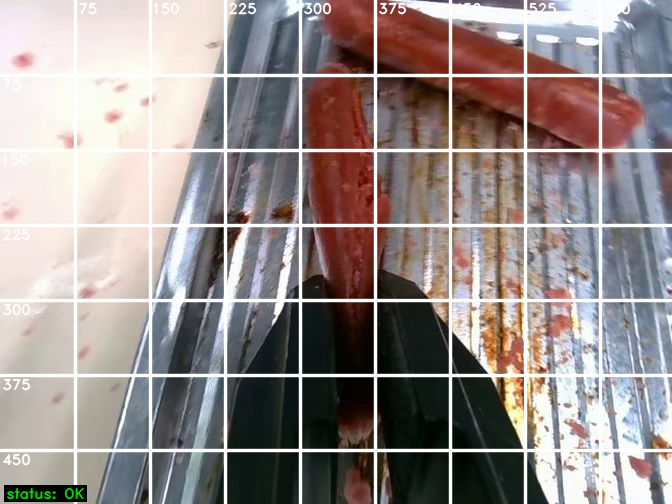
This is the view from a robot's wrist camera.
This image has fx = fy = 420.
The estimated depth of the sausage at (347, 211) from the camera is 88 mm.
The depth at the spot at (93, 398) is 100 mm.
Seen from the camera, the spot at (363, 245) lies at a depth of 87 mm.
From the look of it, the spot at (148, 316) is 105 mm from the camera.
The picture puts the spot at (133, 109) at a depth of 132 mm.
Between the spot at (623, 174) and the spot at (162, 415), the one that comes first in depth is the spot at (162, 415).
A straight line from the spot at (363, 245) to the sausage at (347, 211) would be 8 mm long.
